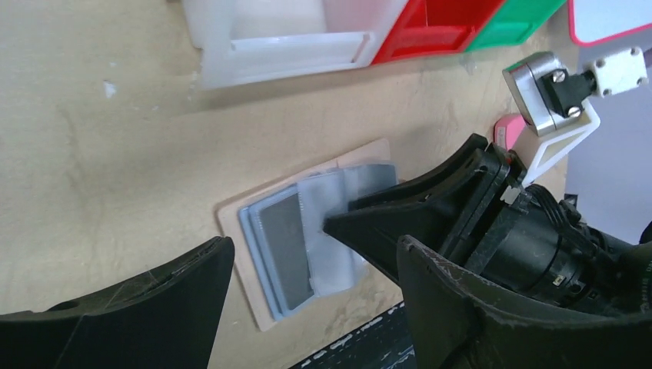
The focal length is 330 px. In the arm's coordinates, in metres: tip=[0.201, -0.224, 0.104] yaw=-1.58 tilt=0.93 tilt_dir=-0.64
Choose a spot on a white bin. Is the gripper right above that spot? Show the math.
White bin: pixel (267, 40)
Spot straight below the gripper: (232, 210)
Offset right in the picture ≈ 0.002 m
Offset up in the picture ≈ 0.098 m
Picture right, in the arm's axes = (cos(yaw), sin(yaw)) = (cos(-1.58), sin(-1.58)) = (-0.009, -1.000)
Picture up, in the arm's axes = (-sin(yaw), cos(yaw)) = (1.000, -0.009)
Move = offset right × picture right + offset up × picture up = 0.002 × (-0.009, -1.000) + 0.098 × (1.000, -0.009) = (0.098, -0.003) m
Target = tip + move = (0.201, -0.224) + (0.098, -0.003) = (0.299, -0.227) m
Length of the move = √(0.098² + (-0.003)²) = 0.098 m
Lined up (within 0.02 m)? 0.098 ≥ 0.02, so no
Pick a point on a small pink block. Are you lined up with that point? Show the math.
Small pink block: pixel (510, 124)
Spot straight below the gripper: (232, 210)
Offset right in the picture ≈ 0.349 m
Offset up in the picture ≈ 0.071 m
Picture right, in the arm's axes = (cos(yaw), sin(yaw)) = (cos(-1.58), sin(-1.58)) = (-0.009, -1.000)
Picture up, in the arm's axes = (-sin(yaw), cos(yaw)) = (1.000, -0.009)
Move = offset right × picture right + offset up × picture up = 0.349 × (-0.009, -1.000) + 0.071 × (1.000, -0.009) = (0.068, -0.350) m
Target = tip + move = (0.201, -0.224) + (0.068, -0.350) = (0.269, -0.574) m
Length of the move = √(0.068² + (-0.350)²) = 0.357 m
Lined up (within 0.02 m)? 0.357 ≥ 0.02, so no
